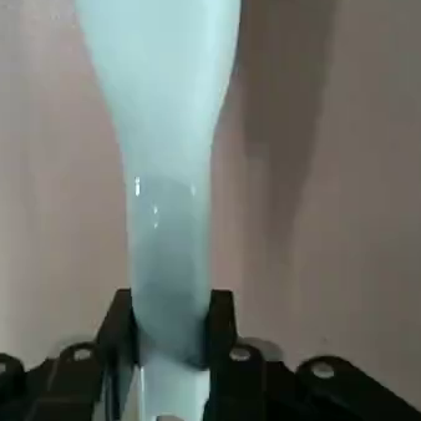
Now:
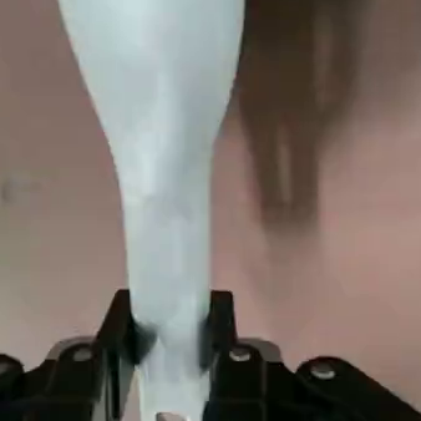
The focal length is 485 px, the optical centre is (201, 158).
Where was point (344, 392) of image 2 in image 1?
on the gripper
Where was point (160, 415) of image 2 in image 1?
moved
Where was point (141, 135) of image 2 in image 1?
moved
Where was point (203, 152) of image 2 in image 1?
moved
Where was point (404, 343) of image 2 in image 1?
out of view
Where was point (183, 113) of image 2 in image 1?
moved
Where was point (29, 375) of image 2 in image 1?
on the gripper
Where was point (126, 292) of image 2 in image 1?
on the gripper
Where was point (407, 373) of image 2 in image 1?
out of view
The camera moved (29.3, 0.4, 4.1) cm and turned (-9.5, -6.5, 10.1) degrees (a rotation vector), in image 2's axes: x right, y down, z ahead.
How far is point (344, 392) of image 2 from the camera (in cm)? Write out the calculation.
Match in image 1: it moves with the camera, so can't triangulate
Depth by eye ≈ 9.4 cm
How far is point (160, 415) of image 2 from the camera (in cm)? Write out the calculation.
Match in image 1: it moved, so can't triangulate
Depth by eye ≈ 14.8 cm
